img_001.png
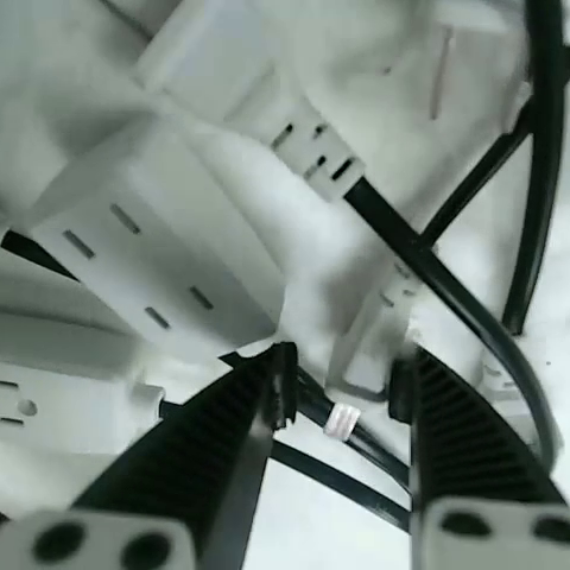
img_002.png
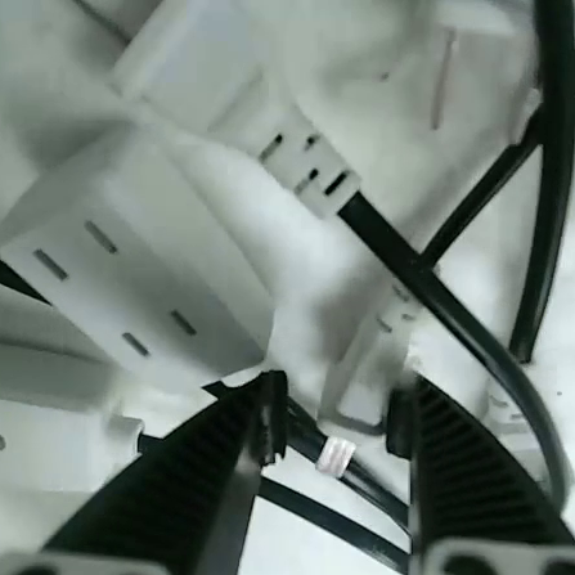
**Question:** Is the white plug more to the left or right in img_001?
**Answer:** left

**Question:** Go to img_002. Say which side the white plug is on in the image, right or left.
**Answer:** left

